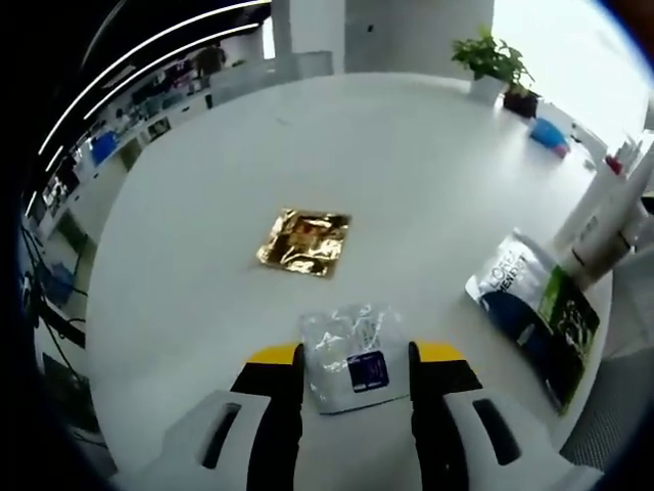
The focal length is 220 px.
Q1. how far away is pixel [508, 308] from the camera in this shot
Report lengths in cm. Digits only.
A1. 12.5

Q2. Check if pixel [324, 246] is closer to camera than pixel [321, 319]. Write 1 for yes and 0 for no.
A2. 0

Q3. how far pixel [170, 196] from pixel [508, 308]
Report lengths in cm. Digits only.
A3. 40.9

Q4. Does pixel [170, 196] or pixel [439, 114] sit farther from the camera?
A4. pixel [439, 114]

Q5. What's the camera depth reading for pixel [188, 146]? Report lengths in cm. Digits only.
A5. 34.0

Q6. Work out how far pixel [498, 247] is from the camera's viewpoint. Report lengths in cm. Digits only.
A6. 16.3

